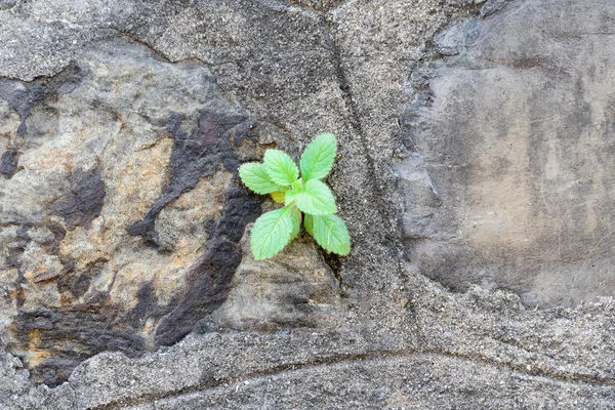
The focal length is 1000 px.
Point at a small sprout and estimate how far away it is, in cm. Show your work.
Location: (296, 199)
Opposite edges: (295, 237), (310, 142)
Size in the image = sqrt((310 - 295)**2 + (237 - 142)**2) = 96 px
Actual size ~ 7.2 cm
Distance from the camera = focal length * actual size / size in the image = 1000 * 7.2 / 96 = 75.0 cm
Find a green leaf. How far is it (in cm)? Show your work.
Location: (272, 233)
Opposite edges: (254, 258), (288, 207)
Size in the image = sqrt((288 - 254)**2 + (258 - 207)**2) = 61 px
Actual size ~ 4.6 cm
Distance from the camera = focal length * actual size / size in the image = 1000 * 4.6 / 61 = 75.4 cm
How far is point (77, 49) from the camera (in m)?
0.757
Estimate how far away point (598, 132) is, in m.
0.752
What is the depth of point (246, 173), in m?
0.760
